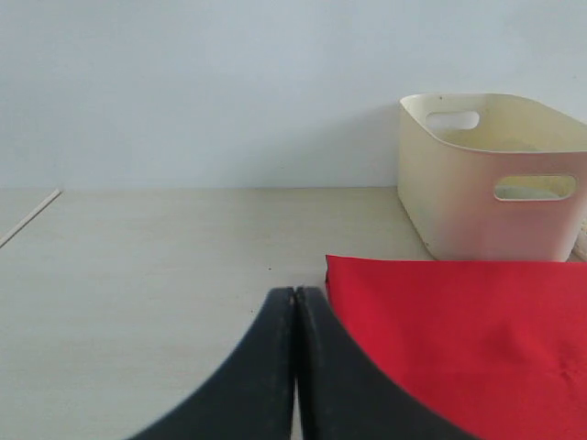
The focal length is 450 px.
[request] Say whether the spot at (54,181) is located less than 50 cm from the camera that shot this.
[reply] no
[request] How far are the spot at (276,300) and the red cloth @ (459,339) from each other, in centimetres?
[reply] roughly 33.3 cm
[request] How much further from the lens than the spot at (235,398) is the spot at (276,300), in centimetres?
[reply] roughly 3.7 cm
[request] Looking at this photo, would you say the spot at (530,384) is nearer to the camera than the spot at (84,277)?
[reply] yes
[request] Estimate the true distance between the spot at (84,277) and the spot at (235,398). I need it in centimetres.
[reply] roughly 48.0 cm
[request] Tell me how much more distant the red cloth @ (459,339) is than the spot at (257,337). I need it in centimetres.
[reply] roughly 30.0 cm
